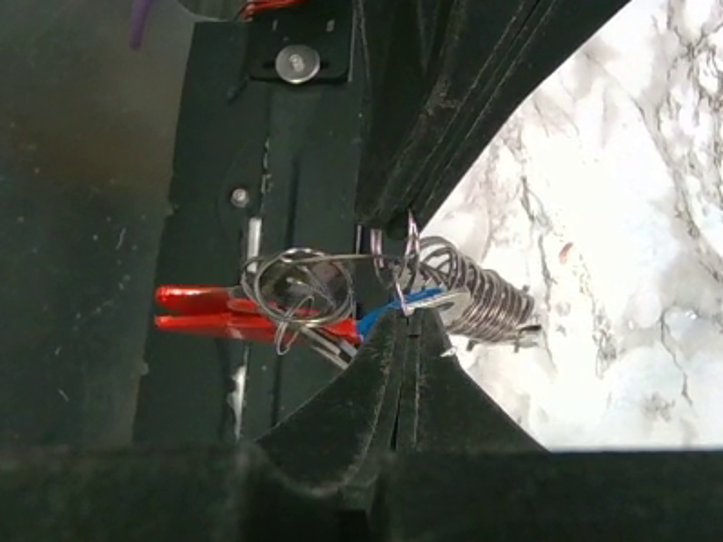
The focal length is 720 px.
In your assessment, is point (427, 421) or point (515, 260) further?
point (515, 260)

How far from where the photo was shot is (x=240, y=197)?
46.7 cm

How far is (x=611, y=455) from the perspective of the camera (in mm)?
34

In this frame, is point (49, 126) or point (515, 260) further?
point (49, 126)

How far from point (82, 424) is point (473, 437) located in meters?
0.405

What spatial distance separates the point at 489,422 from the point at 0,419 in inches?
17.02

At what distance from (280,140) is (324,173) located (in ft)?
0.124

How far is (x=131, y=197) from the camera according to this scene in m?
0.479

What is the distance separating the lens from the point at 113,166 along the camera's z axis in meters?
0.487

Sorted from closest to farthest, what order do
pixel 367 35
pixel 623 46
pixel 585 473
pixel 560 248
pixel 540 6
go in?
pixel 585 473 < pixel 540 6 < pixel 367 35 < pixel 560 248 < pixel 623 46

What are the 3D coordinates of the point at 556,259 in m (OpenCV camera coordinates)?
(0.120, -0.007, 0.430)

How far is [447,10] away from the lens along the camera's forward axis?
0.130 metres

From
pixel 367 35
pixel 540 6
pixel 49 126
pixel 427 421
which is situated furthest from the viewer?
pixel 49 126

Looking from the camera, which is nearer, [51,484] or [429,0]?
[51,484]

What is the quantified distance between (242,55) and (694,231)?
323 mm

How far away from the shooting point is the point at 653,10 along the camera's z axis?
1.543 ft

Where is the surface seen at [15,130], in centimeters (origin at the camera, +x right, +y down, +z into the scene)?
(-23.4, -9.6, 50.6)

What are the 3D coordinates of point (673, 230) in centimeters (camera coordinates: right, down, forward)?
(19.3, -2.5, 42.5)

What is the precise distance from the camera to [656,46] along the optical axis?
1.516 ft

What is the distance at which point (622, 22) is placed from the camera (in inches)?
18.53

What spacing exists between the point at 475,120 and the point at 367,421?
68 mm

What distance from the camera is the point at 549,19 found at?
12.1 centimetres

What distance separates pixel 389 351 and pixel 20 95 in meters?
0.483
